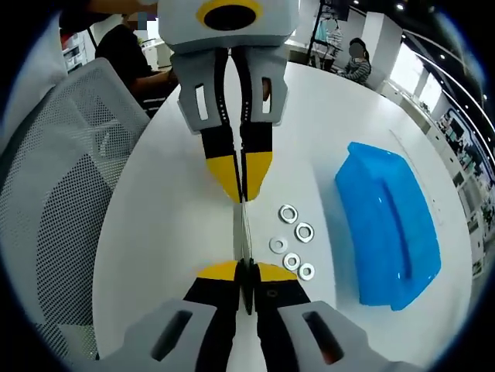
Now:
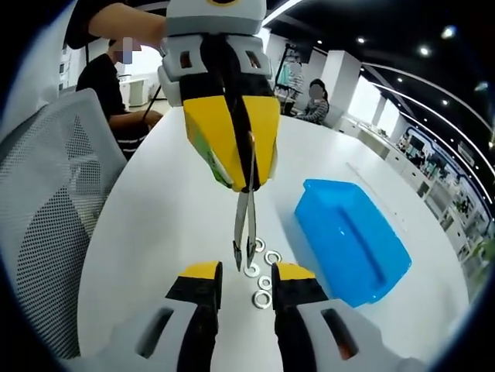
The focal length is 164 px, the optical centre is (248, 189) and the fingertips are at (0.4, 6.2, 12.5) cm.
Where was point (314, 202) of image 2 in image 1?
[357, 170]
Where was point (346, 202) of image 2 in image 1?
[389, 175]
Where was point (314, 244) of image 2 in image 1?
[351, 220]
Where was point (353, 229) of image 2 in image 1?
[394, 208]
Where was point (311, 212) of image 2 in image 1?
[352, 182]
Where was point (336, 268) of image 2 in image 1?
[370, 256]
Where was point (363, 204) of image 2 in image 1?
[406, 180]
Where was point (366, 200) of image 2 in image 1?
[411, 176]
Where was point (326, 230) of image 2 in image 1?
[365, 205]
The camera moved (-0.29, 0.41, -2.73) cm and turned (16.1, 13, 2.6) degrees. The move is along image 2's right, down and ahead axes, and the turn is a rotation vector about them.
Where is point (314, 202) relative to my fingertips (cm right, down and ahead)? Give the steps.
In image 1: (357, 170)
Lens distortion: too large to triangulate
Depth ≈ 18.0 cm
Right of the camera ≈ 7.8 cm
Down from the camera ≈ 1.6 cm
From the fingertips = (right, down, depth) - fingertips = (7.8, 1.6, 18.0) - (0.4, 6.2, 12.5) = (7.4, -4.6, 5.5) cm
Between the fingers? no
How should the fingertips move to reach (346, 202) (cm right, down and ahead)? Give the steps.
In image 1: (389, 175)
Lens distortion: too large to triangulate
Depth ≈ 24.2 cm
Right of the camera ≈ 16.7 cm
Down from the camera ≈ 2.3 cm
From the fingertips = (right, down, depth) - fingertips = (16.7, 2.3, 24.2) - (0.4, 6.2, 12.5) = (16.3, -3.9, 11.7) cm
Between the fingers? no
